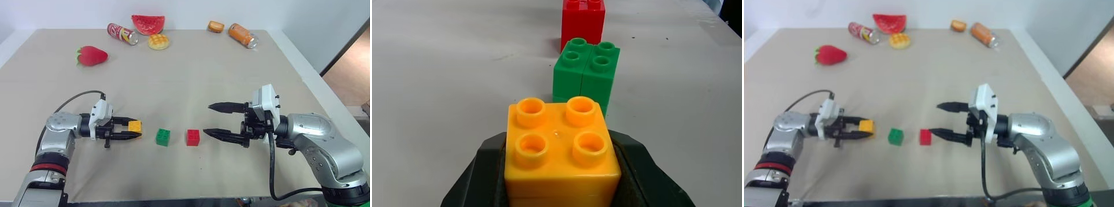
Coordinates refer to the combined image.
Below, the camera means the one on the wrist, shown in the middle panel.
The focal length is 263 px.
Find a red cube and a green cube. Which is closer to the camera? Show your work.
Red cube: pixel (583, 16), depth ≈ 19.2 cm
Green cube: pixel (586, 76), depth ≈ 13.8 cm
Compare the depths: 13.8 < 19.2
Closer: green cube
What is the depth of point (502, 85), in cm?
18.7
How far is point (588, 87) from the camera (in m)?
0.142
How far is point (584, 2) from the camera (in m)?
0.199
